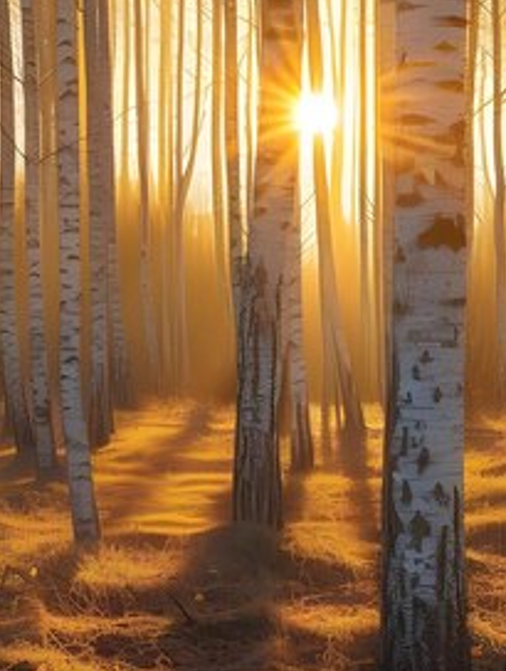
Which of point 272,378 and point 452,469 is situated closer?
point 452,469

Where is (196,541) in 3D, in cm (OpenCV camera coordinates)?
(-36, 130, 842)

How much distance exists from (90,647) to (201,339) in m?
21.8

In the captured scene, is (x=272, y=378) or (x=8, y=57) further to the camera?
(x=8, y=57)

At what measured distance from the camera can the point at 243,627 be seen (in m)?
6.63

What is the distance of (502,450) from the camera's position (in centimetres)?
1359

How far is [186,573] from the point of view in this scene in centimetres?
769

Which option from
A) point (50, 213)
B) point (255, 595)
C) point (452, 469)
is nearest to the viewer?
point (452, 469)

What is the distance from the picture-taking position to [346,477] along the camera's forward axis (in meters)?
12.0

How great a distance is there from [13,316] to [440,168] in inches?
357

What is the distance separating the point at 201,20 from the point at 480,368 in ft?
23.3

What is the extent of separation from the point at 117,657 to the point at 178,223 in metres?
15.5

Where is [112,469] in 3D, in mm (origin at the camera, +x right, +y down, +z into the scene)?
(-1367, 1299, 12815)

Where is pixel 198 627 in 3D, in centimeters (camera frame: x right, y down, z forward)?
(-27, 143, 654)

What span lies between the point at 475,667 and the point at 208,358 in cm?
2012

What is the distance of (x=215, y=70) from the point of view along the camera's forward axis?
19198mm

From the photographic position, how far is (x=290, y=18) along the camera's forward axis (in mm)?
8010

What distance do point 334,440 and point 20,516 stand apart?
6416 millimetres

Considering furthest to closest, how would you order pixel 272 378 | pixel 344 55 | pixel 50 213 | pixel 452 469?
pixel 50 213 → pixel 344 55 → pixel 272 378 → pixel 452 469

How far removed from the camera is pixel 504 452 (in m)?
13.4

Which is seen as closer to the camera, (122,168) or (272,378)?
(272,378)

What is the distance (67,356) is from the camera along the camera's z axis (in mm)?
8128

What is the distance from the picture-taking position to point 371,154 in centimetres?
2035
